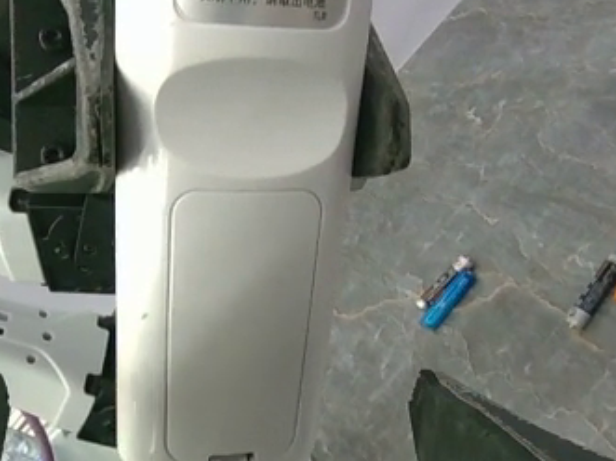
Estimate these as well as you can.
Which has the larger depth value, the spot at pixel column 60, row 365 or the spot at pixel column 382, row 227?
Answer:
The spot at pixel column 382, row 227.
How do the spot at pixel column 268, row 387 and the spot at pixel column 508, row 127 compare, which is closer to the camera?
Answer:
The spot at pixel column 268, row 387, I think.
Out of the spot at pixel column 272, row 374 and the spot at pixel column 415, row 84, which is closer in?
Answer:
The spot at pixel column 272, row 374 is nearer the lens.
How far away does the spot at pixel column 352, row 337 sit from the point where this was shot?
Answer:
The spot at pixel column 352, row 337 sits about 20.5 in away.
